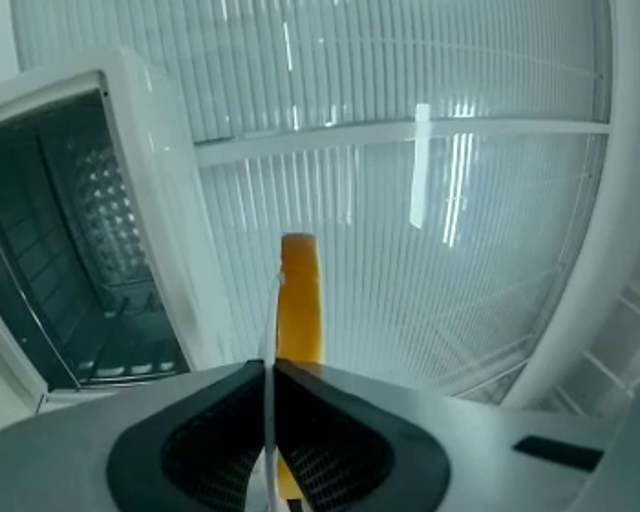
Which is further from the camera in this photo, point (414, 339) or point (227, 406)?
point (414, 339)

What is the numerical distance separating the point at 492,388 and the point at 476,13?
159.6 cm

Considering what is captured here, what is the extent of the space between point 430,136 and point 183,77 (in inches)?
18.61

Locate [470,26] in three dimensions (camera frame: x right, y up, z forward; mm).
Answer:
(332, 446, 434)

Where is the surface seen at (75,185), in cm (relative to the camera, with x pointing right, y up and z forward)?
(-38.6, 10.7, 32.3)

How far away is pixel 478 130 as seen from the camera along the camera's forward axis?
55.4 centimetres

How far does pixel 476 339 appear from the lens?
994 millimetres

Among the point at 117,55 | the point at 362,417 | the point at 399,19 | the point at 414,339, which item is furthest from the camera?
the point at 414,339

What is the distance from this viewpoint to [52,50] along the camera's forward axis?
23.3 centimetres

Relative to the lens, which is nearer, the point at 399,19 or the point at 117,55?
the point at 117,55

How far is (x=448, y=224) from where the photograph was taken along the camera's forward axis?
2.157ft

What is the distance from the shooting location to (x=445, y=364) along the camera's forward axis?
1009 mm

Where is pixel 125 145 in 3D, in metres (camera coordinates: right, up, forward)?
(-0.136, 0.078, 0.153)

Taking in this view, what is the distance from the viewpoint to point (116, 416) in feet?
0.184

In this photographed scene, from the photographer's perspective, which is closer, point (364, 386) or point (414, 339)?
point (364, 386)

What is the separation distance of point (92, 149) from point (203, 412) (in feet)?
1.464

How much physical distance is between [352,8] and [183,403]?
0.550m

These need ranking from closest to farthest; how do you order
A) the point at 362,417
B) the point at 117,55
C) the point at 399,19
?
the point at 362,417, the point at 117,55, the point at 399,19

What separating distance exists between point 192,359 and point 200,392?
0.714ft

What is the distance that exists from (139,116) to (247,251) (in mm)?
386

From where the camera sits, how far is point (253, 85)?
38.0 cm

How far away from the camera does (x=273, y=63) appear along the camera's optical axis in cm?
37.1

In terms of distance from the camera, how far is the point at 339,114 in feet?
1.474
